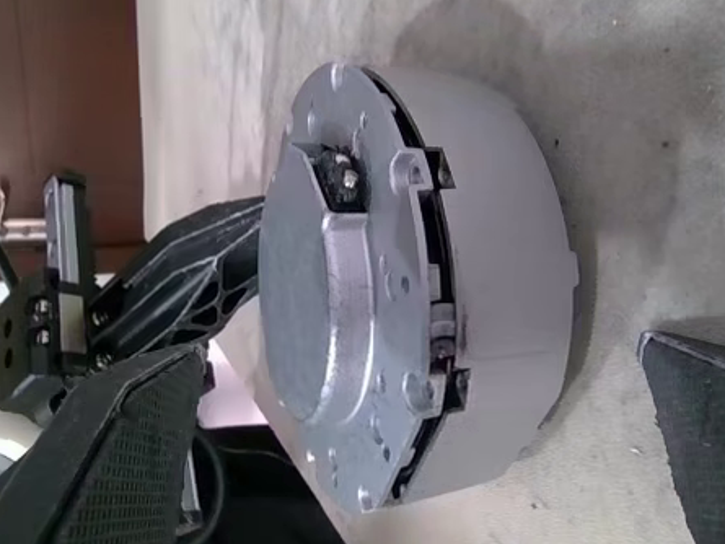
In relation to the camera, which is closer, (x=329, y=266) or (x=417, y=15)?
(x=329, y=266)

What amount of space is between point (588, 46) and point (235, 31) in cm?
22.0

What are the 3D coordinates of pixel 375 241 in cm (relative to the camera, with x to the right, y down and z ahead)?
(0.2, -0.5, 10.2)

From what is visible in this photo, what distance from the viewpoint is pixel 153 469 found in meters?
0.08

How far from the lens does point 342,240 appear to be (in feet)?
0.34

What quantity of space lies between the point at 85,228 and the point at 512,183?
142 millimetres

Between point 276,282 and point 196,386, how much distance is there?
39 mm

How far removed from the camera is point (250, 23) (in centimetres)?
27.0

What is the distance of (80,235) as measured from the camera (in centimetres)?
19.2

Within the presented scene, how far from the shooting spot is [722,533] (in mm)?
77

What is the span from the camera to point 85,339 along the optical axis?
0.18m

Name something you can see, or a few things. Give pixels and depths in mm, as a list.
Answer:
- motor housing (504,282): 96 mm

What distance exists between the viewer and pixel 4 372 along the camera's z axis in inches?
6.95

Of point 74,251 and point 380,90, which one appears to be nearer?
point 380,90

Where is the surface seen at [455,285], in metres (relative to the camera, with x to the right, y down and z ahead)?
(0.013, 0.002, 0.092)

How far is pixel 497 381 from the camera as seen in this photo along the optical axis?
0.316ft

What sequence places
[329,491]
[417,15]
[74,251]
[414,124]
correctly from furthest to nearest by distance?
1. [74,251]
2. [417,15]
3. [329,491]
4. [414,124]

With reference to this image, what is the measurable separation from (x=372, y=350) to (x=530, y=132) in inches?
1.85
